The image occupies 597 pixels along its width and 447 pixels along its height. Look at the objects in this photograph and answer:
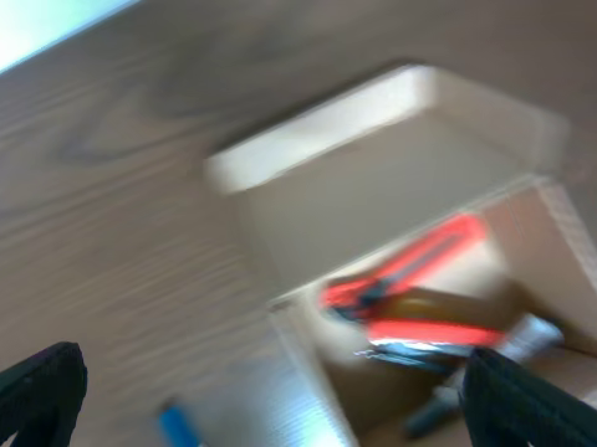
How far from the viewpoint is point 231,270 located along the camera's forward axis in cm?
35.5

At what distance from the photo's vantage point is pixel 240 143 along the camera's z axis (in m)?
0.365

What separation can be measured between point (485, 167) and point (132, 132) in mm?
298

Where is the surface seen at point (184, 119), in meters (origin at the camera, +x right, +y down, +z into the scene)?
(-0.106, -0.096, 0.368)

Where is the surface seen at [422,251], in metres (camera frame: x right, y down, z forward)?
(0.107, 0.025, 0.362)

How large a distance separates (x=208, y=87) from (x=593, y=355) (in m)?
0.374

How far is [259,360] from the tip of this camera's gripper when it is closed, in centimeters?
26.8

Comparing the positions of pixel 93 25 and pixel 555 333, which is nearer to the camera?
pixel 555 333

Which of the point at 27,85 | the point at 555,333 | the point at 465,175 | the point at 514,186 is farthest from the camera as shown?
the point at 27,85

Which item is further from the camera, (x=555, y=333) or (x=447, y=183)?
(x=555, y=333)

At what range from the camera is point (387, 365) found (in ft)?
1.148

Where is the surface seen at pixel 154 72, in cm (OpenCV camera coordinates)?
(-13.6, -14.3, 37.2)

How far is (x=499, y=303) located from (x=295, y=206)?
195 mm

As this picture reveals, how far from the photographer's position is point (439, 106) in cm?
37.7

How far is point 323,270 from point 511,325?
0.639ft

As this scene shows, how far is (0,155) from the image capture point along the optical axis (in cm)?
35.9

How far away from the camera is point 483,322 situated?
355 mm

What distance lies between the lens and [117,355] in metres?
0.344

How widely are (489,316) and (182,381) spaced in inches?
10.64

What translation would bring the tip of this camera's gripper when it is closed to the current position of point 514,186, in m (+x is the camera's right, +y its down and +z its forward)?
(0.146, -0.057, 0.175)

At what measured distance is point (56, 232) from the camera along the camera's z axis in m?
0.354

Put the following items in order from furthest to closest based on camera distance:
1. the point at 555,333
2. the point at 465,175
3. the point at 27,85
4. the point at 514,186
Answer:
1. the point at 27,85
2. the point at 555,333
3. the point at 465,175
4. the point at 514,186

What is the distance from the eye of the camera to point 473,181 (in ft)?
0.928

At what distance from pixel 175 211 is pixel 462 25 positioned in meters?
0.315

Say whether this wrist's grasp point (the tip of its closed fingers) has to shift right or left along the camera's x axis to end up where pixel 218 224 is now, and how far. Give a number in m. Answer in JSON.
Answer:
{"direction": "left", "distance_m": 0.064}

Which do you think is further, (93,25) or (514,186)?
(93,25)

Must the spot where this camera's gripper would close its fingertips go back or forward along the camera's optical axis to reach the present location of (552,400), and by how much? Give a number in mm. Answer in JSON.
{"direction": "back", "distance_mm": 23}
